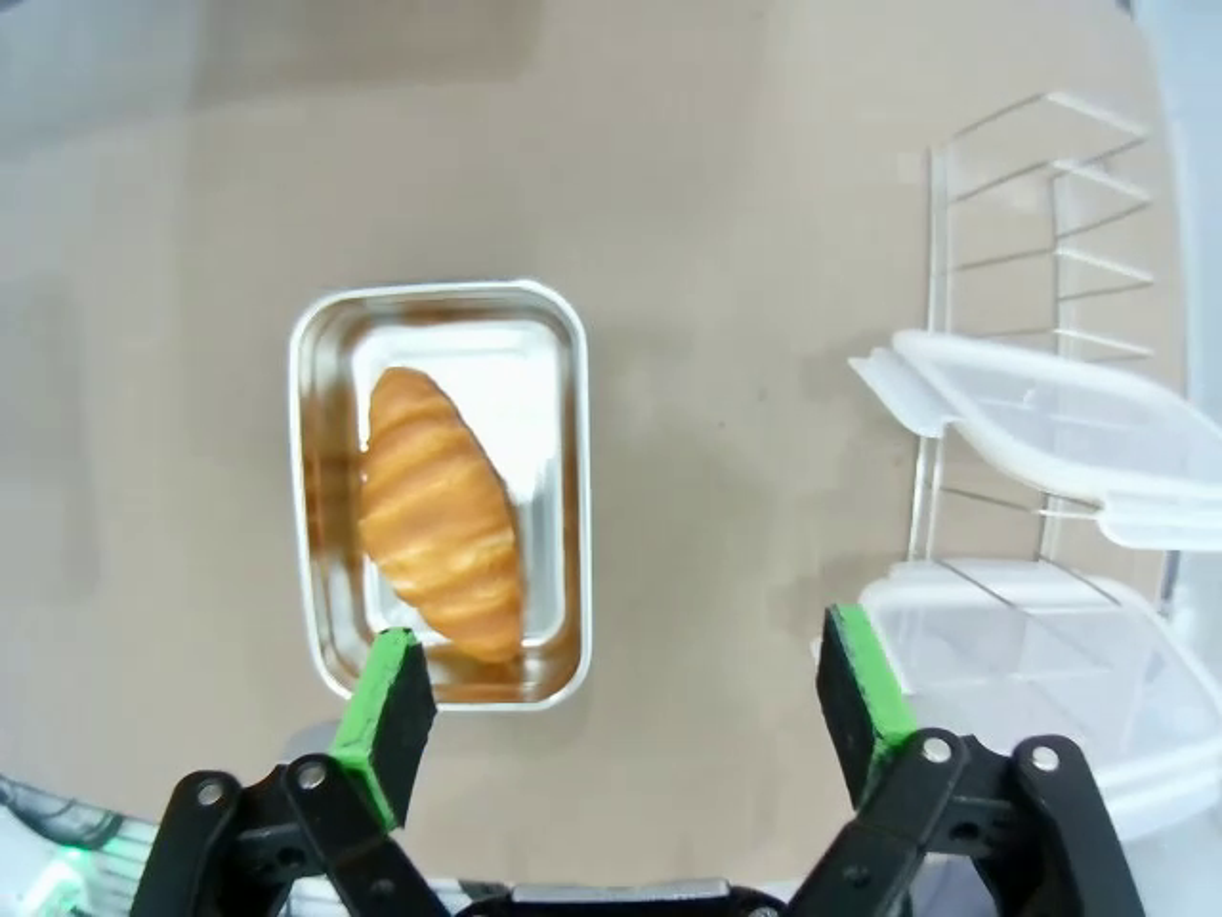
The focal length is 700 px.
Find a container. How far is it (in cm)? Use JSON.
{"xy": [503, 344], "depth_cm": 32.6}
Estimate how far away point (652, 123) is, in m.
0.317
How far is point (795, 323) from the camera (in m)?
0.333
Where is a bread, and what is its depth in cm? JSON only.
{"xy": [440, 533], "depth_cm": 29.5}
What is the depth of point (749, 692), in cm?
35.8
